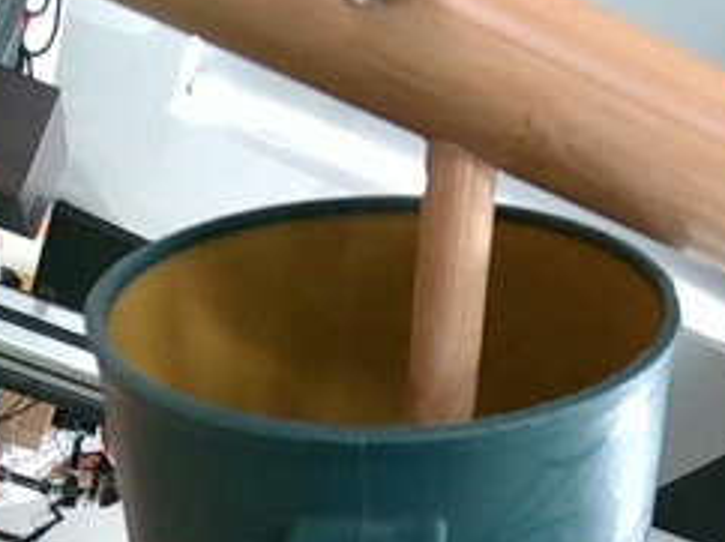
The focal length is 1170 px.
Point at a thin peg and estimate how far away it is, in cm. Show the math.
Position in the image: (450, 282)
Opposite edges: (413, 281), (488, 288)
Apparent size = √((488 - 413)² + (288 - 281)²) = 75 px
Actual size ≈ 1.0 cm
Depth = focal length · actual size / apparent size = 1170 · 1.0 / 75 = 15.6 cm
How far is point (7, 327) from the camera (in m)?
0.746
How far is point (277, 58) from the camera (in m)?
0.141
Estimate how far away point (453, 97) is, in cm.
14.1
